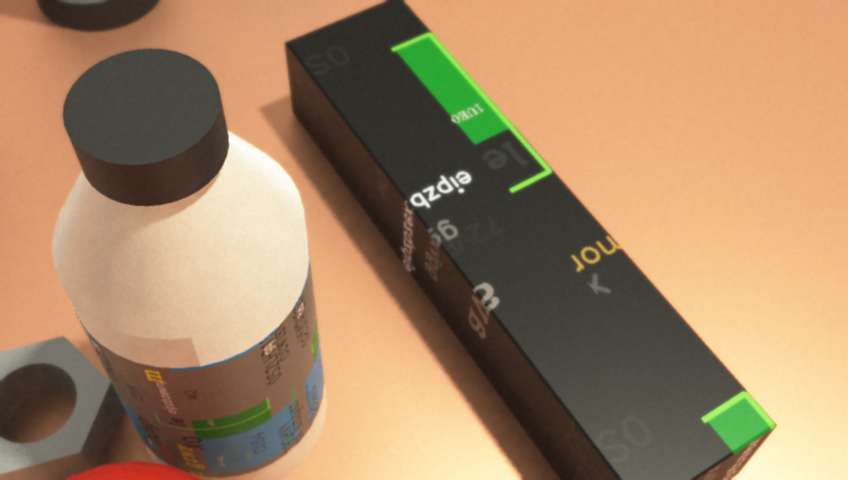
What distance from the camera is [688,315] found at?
1.083 feet

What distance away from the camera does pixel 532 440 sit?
302 millimetres

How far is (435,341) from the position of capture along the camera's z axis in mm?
322

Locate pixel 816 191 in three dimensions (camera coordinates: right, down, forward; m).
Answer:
(0.143, -0.018, 0.361)

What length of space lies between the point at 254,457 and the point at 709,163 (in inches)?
7.86

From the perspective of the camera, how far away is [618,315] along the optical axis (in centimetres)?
28.5

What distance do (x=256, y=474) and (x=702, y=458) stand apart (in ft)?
0.404

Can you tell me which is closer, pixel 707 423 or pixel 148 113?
pixel 148 113

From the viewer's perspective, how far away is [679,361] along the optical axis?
10.93 inches

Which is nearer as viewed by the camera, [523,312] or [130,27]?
[523,312]

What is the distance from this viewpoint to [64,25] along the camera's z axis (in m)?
0.395

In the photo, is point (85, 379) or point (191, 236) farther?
point (85, 379)

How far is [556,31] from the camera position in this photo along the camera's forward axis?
1.323ft

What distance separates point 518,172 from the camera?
0.313 meters

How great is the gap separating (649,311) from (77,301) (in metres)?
0.158

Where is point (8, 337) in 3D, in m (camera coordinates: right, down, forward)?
(-0.133, 0.031, 0.318)

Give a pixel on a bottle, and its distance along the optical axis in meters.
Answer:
(190,271), 0.205 meters

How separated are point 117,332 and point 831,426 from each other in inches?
8.62
